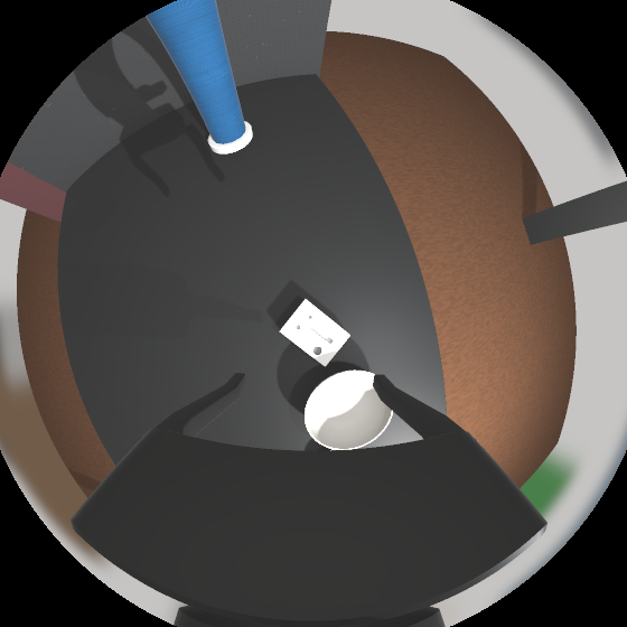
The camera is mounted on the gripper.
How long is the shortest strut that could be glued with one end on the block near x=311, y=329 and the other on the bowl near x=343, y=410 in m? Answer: 0.016m.
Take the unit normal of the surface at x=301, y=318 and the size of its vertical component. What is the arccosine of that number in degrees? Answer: 1 deg.
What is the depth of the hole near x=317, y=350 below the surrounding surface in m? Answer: 0.012m.
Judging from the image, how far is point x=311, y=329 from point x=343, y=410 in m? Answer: 0.149m.
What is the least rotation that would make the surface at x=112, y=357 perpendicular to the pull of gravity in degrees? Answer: 0 deg.
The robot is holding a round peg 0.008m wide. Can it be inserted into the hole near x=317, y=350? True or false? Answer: True.
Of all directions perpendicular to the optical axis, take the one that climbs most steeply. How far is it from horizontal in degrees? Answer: 5 deg.
